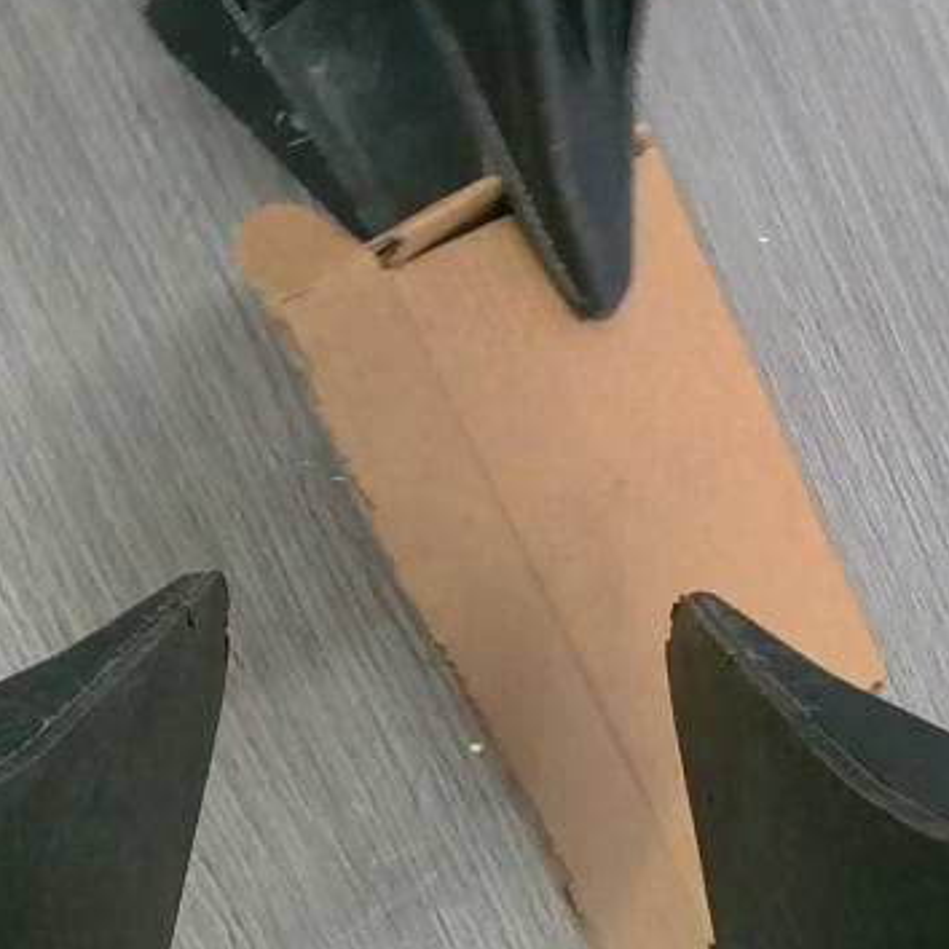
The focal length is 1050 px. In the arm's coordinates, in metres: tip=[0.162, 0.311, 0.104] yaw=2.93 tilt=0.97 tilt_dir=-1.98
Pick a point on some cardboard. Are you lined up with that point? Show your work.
Cardboard: pixel (561, 473)
Going straight down, the gripper lands at: (442, 605)
Gap right in the image ≈ 0.020 m
Gap up in the image ≈ 0.020 m
Image right, in the arm's axes = (cos(yaw), sin(yaw)) = (cos(2.93), sin(2.93)) = (-0.978, 0.210)
Image up, in the arm's axes = (-sin(yaw), cos(yaw)) = (-0.210, -0.978)
Move = gap right · image right + gap up · image up = 0.020 · (-0.978, 0.210) + 0.020 · (-0.210, -0.978) = (-0.024, -0.015) m
New position = tip + move = (0.162, 0.311) + (-0.024, -0.015) = (0.138, 0.296) m
Length of the move = √((-0.024)² + (-0.015)²) = 0.028 m
Lined up (within 0.02 m)? 0.028 ≥ 0.02, so no
